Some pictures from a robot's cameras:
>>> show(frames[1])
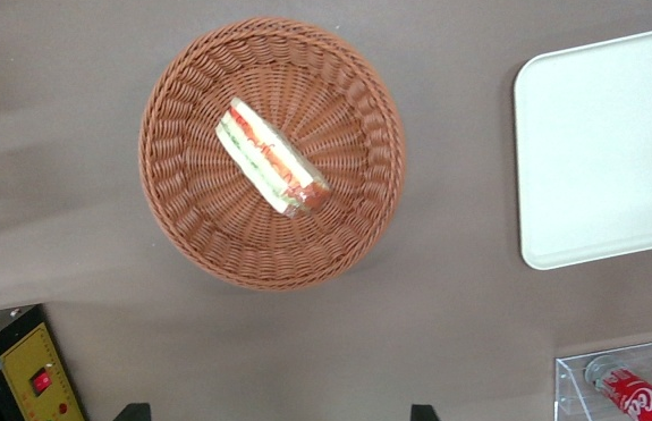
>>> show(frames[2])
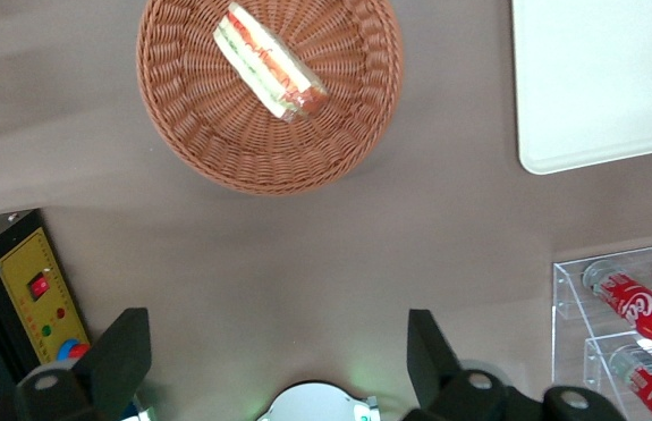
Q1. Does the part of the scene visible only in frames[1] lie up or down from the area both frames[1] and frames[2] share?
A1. Up

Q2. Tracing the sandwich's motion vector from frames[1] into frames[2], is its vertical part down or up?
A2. Up

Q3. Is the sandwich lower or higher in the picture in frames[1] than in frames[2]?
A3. Lower

